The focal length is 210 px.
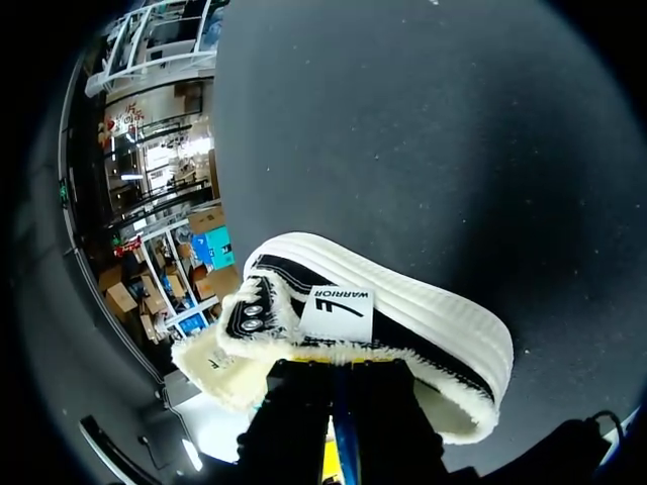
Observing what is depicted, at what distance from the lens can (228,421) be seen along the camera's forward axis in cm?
215.3

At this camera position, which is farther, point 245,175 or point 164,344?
point 164,344

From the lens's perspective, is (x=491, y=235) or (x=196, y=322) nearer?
(x=491, y=235)

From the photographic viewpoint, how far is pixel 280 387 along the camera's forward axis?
0.062 metres

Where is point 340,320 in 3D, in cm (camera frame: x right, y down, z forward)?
(0.1, 2.8, 9.2)

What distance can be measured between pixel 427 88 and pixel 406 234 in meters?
0.081

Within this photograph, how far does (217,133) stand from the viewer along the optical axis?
31.0 centimetres

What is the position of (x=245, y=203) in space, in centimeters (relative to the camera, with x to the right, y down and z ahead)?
(-13.9, -8.2, 29.1)

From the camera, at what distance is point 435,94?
0.069 meters

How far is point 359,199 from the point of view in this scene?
130 mm

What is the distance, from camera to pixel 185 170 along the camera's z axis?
332.5cm

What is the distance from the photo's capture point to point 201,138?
3066 mm

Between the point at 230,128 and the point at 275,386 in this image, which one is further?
the point at 230,128

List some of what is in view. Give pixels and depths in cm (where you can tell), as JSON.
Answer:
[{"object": "shoe", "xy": [435, 345]}, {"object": "white label", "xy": [336, 312], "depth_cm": 9.4}]

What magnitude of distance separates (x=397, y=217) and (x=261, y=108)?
0.615 feet

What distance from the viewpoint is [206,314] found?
248.9 cm

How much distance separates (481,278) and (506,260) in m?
0.017

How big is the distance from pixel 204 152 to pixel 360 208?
172.57 inches
